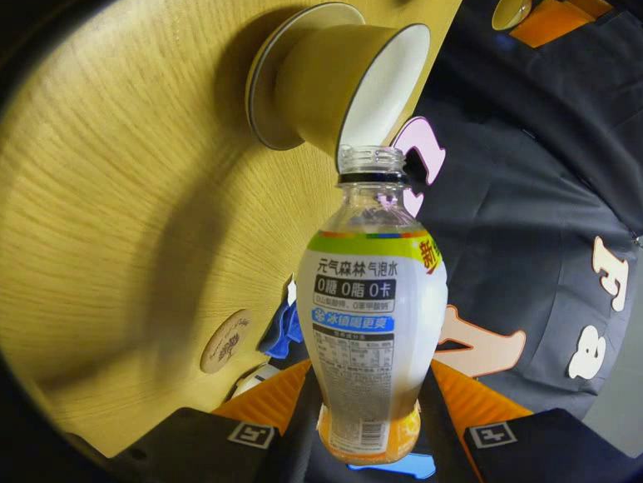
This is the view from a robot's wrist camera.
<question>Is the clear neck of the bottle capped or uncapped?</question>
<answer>The bottle is uncapped.</answer>
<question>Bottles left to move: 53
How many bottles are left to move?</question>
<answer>53 bottles</answer>
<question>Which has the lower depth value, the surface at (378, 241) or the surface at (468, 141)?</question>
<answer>the surface at (378, 241)</answer>
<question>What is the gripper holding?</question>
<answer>A plastic drink bottle</answer>
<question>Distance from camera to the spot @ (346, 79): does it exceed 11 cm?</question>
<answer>no</answer>
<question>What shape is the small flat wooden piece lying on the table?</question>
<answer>It is round, like a disc.</answer>
